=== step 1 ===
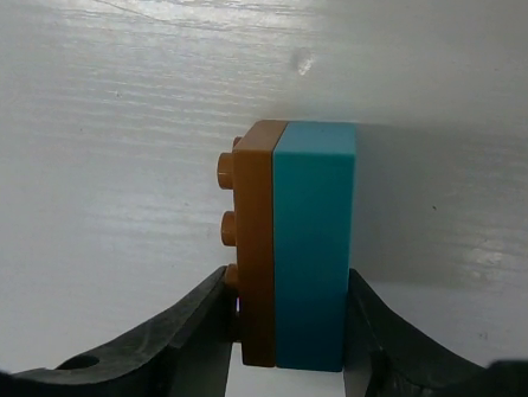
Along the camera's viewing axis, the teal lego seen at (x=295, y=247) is 113 mm out.
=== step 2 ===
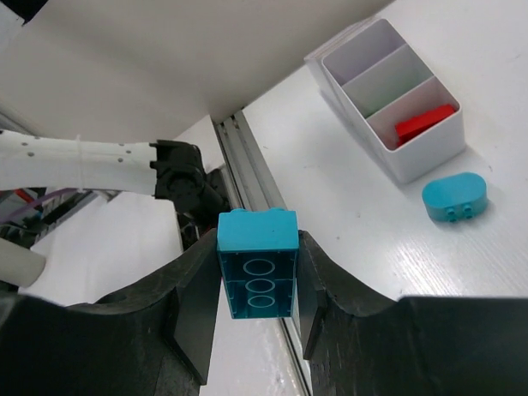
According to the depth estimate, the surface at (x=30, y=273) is 772 mm from the camera.
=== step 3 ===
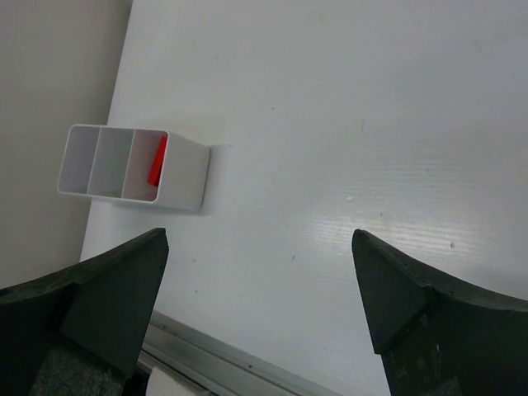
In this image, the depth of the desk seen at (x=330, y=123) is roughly 332 mm.
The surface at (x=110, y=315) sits 98 mm from the camera.
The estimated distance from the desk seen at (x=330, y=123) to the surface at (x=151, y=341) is 396 mm.
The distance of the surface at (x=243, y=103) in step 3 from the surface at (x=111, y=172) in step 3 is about 203 mm.
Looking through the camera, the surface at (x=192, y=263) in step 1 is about 160 mm away.
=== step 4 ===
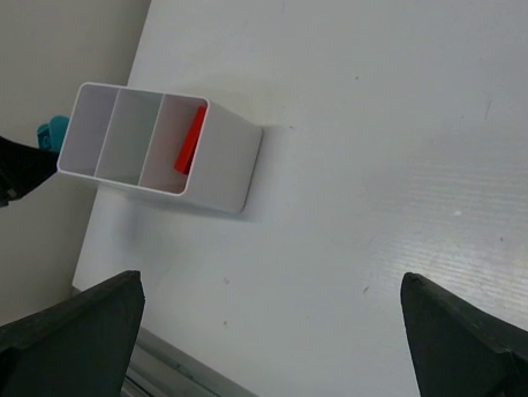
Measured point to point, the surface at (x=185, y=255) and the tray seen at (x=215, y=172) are 127 mm apart.
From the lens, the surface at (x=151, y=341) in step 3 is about 471 mm away.
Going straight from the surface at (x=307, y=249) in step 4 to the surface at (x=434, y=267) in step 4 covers 115 mm.
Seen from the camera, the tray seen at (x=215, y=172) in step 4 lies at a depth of 424 mm.
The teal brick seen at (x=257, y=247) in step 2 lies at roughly 127 mm from the camera.
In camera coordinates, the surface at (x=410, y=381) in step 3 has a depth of 87 mm.
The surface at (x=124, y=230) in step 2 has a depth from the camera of 708 mm.
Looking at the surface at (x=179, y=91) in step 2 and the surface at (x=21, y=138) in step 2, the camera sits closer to the surface at (x=21, y=138) in step 2.
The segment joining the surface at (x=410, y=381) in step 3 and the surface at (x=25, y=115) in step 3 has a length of 815 mm.
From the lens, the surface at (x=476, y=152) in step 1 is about 129 mm away.
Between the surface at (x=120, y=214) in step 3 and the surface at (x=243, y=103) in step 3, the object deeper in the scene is the surface at (x=120, y=214) in step 3.
